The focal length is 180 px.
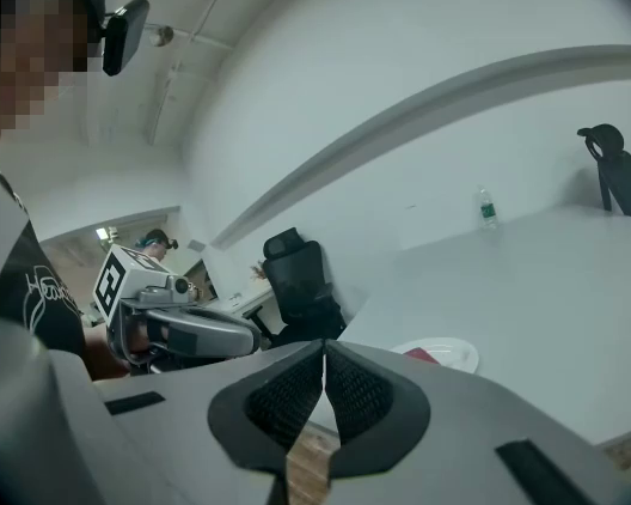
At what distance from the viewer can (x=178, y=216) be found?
2343 mm

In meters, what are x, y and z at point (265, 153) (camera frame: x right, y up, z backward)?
(-0.384, 0.751, -1.266)

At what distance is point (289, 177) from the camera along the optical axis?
124.1 centimetres

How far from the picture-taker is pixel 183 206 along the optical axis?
2188 millimetres

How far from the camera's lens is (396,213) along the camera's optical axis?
1004 mm

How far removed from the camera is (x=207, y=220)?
2.13m

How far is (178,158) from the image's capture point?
85.46 inches

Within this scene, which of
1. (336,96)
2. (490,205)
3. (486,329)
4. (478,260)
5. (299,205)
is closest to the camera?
(486,329)

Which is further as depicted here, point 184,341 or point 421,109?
point 421,109

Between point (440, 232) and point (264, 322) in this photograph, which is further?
point (264, 322)

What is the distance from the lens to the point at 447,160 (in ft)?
2.48

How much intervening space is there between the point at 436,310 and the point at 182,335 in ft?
1.54

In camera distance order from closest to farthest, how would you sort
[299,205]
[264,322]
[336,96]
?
[336,96], [299,205], [264,322]

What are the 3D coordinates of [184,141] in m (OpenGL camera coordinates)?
(-1.896, 1.584, -2.066)

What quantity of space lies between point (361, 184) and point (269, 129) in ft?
2.64

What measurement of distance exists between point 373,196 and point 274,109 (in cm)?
96.1

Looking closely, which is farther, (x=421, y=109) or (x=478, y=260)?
(x=421, y=109)

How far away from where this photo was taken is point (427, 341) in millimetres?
279

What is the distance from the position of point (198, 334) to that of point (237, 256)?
87.62 inches

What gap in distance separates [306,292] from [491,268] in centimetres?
118.1

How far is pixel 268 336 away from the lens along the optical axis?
4.170 feet

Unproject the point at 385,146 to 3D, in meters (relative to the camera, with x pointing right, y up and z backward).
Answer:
(0.398, 0.617, -0.917)

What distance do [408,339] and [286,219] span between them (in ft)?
4.44
